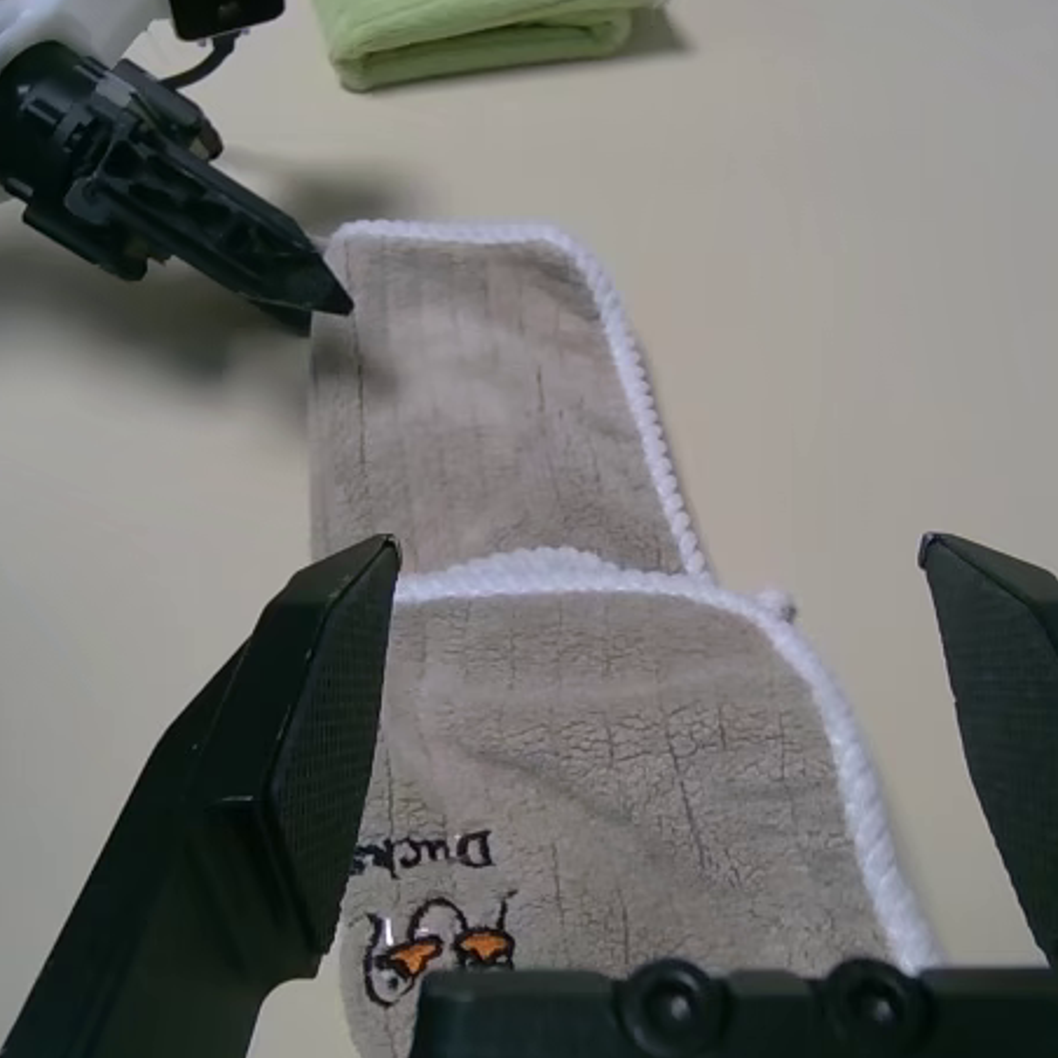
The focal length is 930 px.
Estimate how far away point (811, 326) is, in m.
0.342
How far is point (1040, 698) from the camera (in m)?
0.094
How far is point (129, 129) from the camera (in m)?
0.288
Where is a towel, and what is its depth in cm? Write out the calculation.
Position in the image: (406, 17)
Edges: (319, 22), (630, 22)
Size in pixels = 630 − 319 = 311 px
True size ≈ 14.2 cm
Distance = focal length × true size / size in pixels = 930 × 14.2 / 311 = 42.5 cm
